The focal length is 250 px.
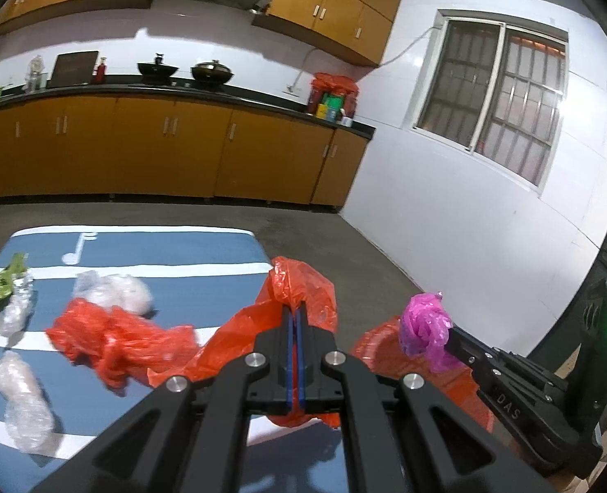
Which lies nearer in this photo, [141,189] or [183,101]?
[183,101]

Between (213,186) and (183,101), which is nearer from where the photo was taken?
(183,101)

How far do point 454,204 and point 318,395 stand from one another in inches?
65.58

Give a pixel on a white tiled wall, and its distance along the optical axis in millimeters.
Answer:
(459, 209), 1361 millimeters

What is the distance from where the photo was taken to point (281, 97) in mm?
1964

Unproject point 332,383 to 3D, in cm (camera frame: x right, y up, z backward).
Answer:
(1.0, -4.4, -7.2)

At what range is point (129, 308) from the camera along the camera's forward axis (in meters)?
0.24

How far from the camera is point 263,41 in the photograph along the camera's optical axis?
1580mm

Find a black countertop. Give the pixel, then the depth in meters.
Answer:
(212,97), 1.274 meters

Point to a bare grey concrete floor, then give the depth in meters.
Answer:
[328, 243], 1.771 meters

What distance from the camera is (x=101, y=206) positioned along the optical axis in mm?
1229

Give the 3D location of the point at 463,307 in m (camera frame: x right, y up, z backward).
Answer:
(1.012, -0.381, -1.318)

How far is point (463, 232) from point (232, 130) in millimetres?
1598

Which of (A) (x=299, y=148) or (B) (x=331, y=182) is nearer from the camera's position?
(A) (x=299, y=148)

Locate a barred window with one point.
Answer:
[496,90]

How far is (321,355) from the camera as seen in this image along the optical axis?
0.270 feet

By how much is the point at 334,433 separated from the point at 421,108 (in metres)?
2.10

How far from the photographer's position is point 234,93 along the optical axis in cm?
175.1

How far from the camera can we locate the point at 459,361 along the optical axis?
15.9cm

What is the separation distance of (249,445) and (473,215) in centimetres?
158.9

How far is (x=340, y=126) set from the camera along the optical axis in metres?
1.79
